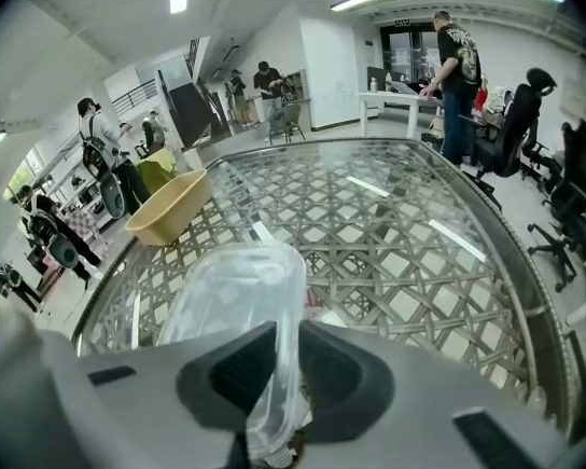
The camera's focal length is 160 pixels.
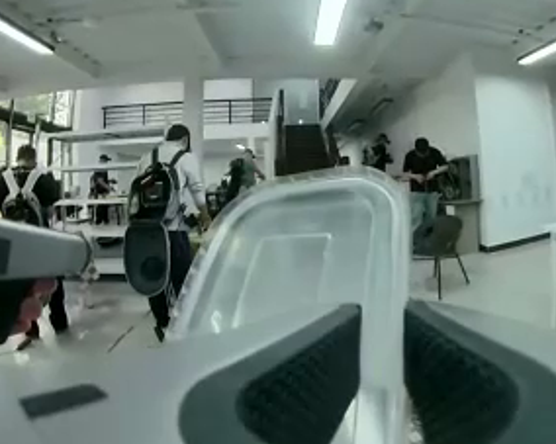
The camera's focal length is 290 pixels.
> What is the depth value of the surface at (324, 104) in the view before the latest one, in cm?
289.0 centimeters.
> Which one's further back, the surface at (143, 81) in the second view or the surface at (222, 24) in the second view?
The surface at (143, 81) in the second view.
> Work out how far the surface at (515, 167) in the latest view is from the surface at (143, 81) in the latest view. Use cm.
531.3 centimeters.
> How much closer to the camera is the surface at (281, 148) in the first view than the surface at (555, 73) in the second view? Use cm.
226.8 centimeters.
